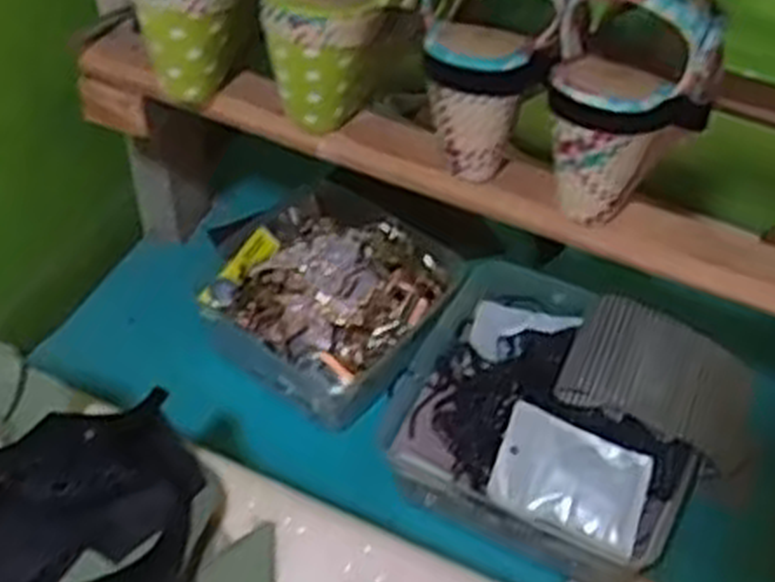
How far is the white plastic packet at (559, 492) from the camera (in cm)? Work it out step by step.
Opposite edges: (498, 450), (643, 514)
Actual size ≈ 10.1 cm
Apparent size = √((643 − 498)² + (514 − 450)²) = 158 px
Focal length ≈ 1010 px
Distance from the camera = focal length × actual size ÷ apparent size = 1010 × 10.1 ÷ 158 = 64.6 cm
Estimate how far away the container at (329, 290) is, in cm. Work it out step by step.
Opposite edges: (215, 240), (402, 368)
Actual size ≈ 17.3 cm
Apparent size = √((402 − 215)² + (368 − 240)²) = 227 px
Distance from the camera = focal length × actual size ÷ apparent size = 1010 × 17.3 ÷ 227 = 77.0 cm
